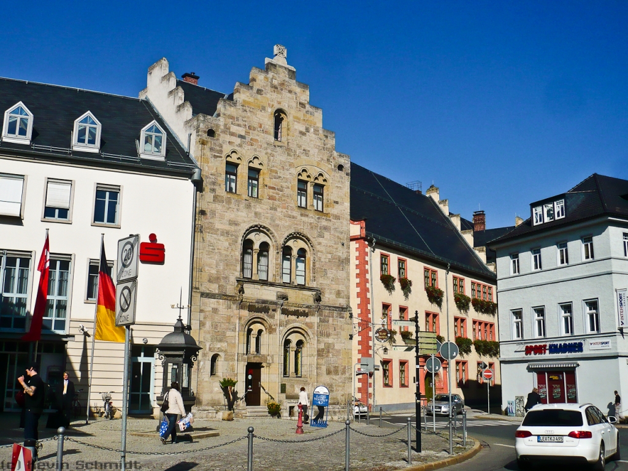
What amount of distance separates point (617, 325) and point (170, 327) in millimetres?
21491

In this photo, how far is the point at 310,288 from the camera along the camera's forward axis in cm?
3688

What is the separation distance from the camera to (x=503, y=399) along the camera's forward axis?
4062 centimetres

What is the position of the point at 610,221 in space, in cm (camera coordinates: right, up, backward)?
(1513, 74, -3591)

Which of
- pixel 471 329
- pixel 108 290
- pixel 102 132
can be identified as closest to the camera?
pixel 108 290

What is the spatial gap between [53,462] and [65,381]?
8.04 m

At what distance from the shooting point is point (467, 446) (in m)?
20.2

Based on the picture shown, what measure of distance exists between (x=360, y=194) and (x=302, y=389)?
23265 millimetres

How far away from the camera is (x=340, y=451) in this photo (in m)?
18.7

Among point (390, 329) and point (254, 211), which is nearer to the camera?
point (254, 211)

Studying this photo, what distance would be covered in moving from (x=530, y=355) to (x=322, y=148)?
53.6 ft

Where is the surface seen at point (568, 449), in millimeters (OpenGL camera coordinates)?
(5591, -4689, -15438)

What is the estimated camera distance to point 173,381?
2266cm

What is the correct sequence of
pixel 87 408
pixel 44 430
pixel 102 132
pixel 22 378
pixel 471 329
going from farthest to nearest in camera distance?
pixel 471 329 > pixel 102 132 > pixel 87 408 > pixel 44 430 > pixel 22 378

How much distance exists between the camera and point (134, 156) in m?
32.6

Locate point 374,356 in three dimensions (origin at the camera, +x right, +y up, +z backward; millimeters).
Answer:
(3504, -6990, -40812)

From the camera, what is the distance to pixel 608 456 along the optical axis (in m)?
16.7

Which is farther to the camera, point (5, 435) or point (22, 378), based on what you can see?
point (5, 435)

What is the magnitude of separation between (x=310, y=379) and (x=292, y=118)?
45.6ft

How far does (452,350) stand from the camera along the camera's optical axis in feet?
67.5

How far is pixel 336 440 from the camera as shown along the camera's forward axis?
2162 cm

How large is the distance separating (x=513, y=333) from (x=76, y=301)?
24482 millimetres

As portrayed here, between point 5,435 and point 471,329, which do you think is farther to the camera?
point 471,329
